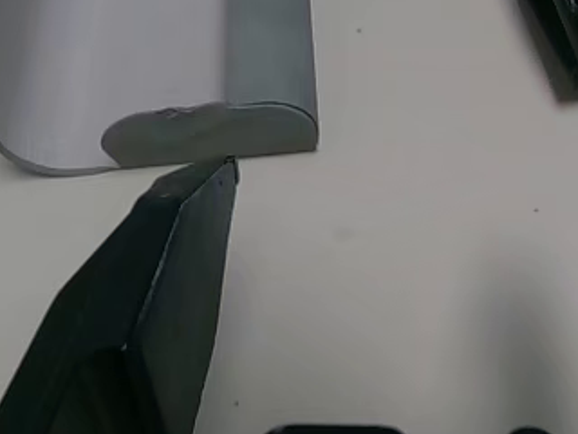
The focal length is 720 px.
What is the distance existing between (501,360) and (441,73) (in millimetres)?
85

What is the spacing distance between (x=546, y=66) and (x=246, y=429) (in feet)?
0.420

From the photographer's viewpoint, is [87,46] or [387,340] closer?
[387,340]

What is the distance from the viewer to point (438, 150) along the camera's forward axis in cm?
19.1

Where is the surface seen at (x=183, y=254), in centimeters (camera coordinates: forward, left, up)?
(10.1, 1.4, -0.5)

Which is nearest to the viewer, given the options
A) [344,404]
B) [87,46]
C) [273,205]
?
[344,404]

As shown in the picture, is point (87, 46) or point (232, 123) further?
point (87, 46)

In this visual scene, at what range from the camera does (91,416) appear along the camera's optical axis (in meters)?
0.084

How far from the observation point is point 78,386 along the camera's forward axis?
82 millimetres

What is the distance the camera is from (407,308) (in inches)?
6.81

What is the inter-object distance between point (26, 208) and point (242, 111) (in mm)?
67

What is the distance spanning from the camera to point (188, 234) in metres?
0.103

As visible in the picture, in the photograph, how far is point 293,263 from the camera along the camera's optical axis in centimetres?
18.3

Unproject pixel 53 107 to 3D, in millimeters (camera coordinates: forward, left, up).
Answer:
(207, 66, 32)

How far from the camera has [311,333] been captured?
174mm

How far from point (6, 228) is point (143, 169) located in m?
0.038

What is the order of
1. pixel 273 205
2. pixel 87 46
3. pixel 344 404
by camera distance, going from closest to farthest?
pixel 344 404 → pixel 273 205 → pixel 87 46

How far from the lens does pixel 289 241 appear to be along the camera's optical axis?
0.186 metres

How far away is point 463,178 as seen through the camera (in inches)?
7.31

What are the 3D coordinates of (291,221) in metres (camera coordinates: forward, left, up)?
(0.188, -0.001, -0.001)

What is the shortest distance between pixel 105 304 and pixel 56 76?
0.462ft

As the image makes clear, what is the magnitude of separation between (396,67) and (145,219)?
4.90 inches

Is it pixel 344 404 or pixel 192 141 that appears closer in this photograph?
pixel 344 404
